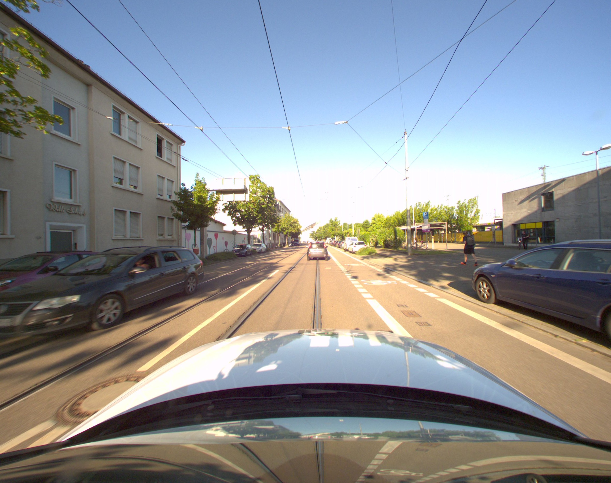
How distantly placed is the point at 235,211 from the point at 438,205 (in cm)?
4424

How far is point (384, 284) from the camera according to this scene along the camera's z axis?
27.0 ft

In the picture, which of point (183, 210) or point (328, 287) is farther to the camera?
point (183, 210)

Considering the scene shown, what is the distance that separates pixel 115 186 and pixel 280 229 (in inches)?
1673

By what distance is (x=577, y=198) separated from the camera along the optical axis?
20.8 meters

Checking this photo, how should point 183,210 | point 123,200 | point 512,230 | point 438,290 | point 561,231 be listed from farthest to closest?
point 512,230
point 561,231
point 183,210
point 123,200
point 438,290

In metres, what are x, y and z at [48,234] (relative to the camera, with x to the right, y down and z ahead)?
(-11.73, -0.33, 11.26)

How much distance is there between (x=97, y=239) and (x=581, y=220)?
122 feet

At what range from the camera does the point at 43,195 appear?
11.0 metres

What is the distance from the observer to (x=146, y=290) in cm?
551

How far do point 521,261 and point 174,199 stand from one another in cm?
2250

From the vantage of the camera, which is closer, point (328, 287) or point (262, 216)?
point (328, 287)

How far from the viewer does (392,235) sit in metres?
26.1

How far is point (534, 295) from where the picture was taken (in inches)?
166

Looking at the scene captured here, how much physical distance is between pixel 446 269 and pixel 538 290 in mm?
6865

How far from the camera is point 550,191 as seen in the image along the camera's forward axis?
23289 mm

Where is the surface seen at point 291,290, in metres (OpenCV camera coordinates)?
(-0.43, 1.49, 7.31)

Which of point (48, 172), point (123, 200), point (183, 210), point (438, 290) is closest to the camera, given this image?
point (438, 290)

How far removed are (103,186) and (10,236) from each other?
5036 millimetres

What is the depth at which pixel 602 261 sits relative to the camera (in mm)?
3402

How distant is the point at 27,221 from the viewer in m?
10.3

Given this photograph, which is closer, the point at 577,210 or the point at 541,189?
the point at 577,210

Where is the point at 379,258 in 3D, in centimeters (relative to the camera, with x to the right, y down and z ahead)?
(611, 136, 1936)
